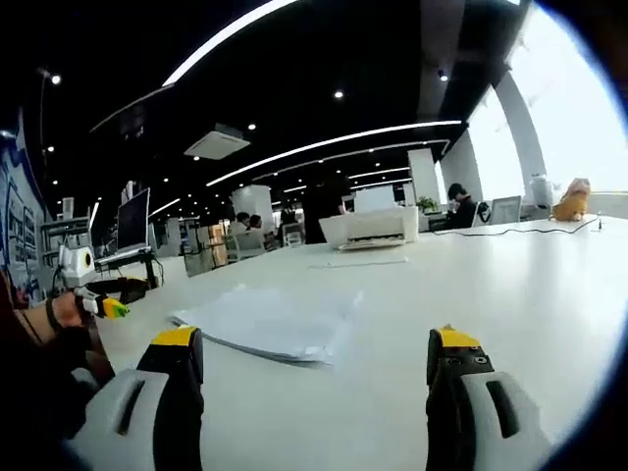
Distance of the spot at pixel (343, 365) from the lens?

0.169 m

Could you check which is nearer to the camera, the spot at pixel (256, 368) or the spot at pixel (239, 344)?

The spot at pixel (256, 368)

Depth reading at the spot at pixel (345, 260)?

0.668 m

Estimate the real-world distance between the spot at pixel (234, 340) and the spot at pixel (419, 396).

0.220 m

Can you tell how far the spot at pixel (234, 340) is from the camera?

0.229 m

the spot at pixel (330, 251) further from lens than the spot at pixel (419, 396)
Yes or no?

Yes

